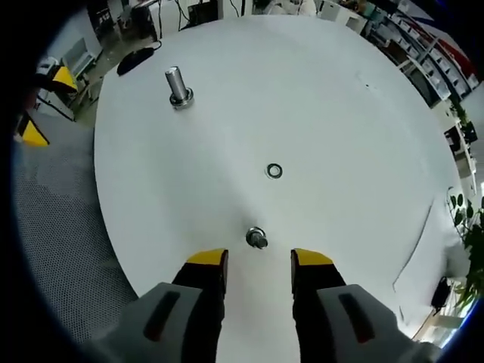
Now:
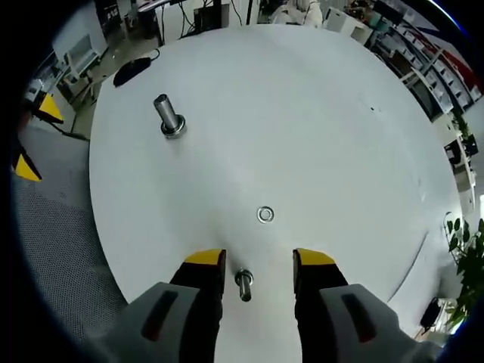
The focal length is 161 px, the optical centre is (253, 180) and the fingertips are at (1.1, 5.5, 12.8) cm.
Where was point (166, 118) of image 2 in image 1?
[176, 88]
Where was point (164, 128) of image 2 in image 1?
[173, 100]
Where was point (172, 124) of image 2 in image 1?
[180, 95]
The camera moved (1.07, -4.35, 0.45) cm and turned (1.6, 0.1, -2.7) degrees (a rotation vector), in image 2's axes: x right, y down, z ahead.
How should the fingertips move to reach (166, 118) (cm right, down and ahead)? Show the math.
In image 1: (176, 88)
Lens distortion: too large to triangulate
Estimated depth ≈ 16.9 cm
Right of the camera ≈ -10.8 cm
Down from the camera ≈ -7.8 cm
From the fingertips = (right, down, depth) − fingertips = (-10.8, -7.8, 16.9) − (1.1, 5.5, 12.8) = (-11.9, -13.3, 4.1) cm
Is that point where the fingertips would close? no
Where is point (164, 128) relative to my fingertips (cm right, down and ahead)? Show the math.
In image 1: (173, 100)
Lens distortion: too large to triangulate
Estimated depth ≈ 18.9 cm
Right of the camera ≈ -12.2 cm
Down from the camera ≈ -7.1 cm
From the fingertips = (right, down, depth) − fingertips = (-12.2, -7.1, 18.9) − (1.1, 5.5, 12.8) = (-13.3, -12.6, 6.1) cm
Is that point where the fingertips would close? no
